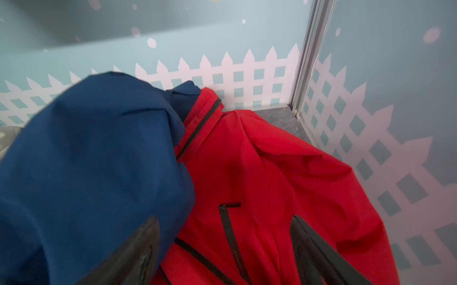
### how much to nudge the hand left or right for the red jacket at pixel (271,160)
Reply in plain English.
The left-right offset of the red jacket at pixel (271,160) with respect to the end effector is 89mm to the right.

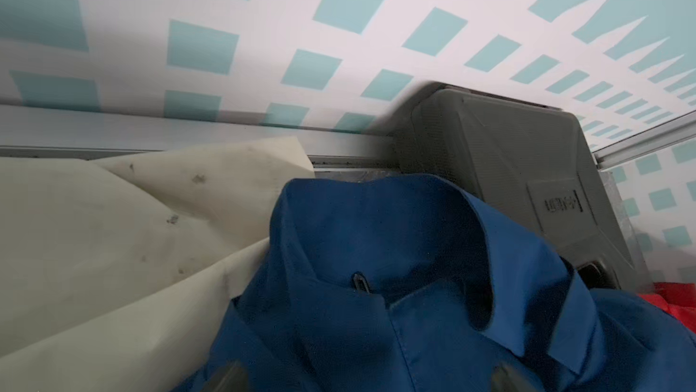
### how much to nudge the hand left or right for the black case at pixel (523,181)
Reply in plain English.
The left-right offset of the black case at pixel (523,181) with respect to the end effector is 122mm to the right.

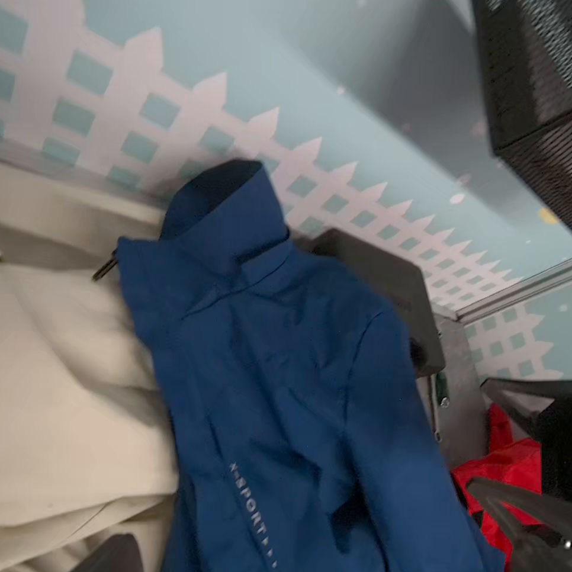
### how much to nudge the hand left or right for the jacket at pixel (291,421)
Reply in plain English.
The left-right offset of the jacket at pixel (291,421) with respect to the end effector is 28mm to the left.

